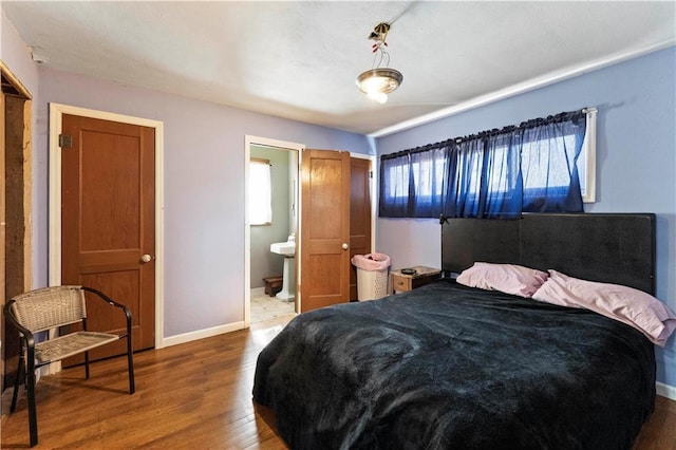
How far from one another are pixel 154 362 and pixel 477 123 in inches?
155

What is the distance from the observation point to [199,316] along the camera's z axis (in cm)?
334

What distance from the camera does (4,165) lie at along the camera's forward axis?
2232mm

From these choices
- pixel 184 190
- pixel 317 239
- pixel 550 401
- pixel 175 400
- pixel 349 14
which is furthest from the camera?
pixel 317 239

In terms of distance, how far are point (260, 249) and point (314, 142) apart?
82.6 inches

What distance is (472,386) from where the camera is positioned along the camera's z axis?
4.21 ft

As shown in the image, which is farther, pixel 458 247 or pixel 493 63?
pixel 458 247

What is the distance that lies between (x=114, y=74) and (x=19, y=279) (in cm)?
179

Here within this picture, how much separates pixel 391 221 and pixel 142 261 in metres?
3.04

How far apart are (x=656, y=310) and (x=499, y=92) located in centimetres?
218

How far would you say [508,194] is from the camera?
3.05 meters

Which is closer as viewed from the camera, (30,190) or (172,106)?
(30,190)

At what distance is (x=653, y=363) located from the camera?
200cm

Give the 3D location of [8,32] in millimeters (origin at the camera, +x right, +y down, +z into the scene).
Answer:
(-2096, -1228, 1997)

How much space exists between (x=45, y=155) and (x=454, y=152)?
12.5 feet

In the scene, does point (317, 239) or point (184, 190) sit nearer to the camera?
point (184, 190)

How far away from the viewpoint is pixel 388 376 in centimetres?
140

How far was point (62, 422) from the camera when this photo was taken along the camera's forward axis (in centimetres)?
199

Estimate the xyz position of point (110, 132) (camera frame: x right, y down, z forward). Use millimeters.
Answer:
(-2035, -826, 2803)

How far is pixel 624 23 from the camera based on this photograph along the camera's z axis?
200 centimetres

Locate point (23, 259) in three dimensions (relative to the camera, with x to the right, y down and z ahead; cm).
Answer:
(-232, 25, 231)

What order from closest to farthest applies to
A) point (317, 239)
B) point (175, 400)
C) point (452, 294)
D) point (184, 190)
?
point (175, 400) < point (452, 294) < point (184, 190) < point (317, 239)

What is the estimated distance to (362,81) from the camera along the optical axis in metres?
1.91
